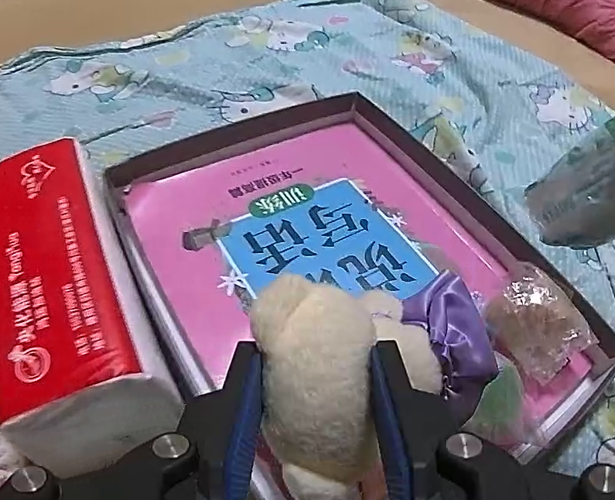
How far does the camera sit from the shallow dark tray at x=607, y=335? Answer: 10.0 inches
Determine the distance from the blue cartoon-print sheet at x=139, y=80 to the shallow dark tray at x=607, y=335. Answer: 18.3 inches
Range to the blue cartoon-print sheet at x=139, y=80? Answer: 17.4 inches
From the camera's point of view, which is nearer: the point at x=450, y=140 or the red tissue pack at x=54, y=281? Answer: The red tissue pack at x=54, y=281
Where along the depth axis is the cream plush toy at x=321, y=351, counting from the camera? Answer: 4.5 inches
